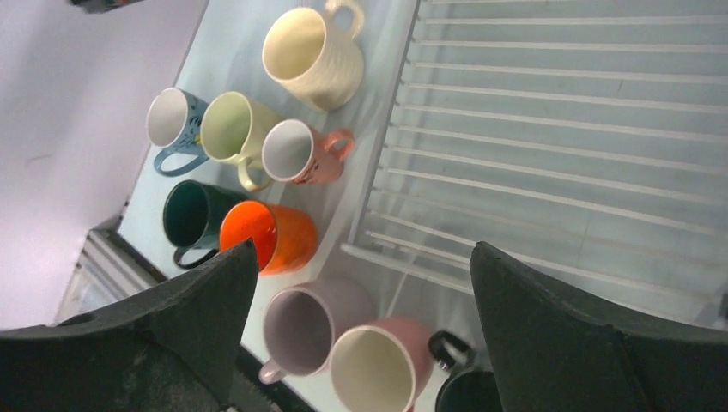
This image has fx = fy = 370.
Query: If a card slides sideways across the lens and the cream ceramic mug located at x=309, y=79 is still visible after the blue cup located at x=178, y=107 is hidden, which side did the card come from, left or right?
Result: Left
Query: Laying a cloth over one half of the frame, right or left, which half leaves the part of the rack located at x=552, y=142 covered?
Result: Right
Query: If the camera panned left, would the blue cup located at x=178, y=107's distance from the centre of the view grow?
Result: No
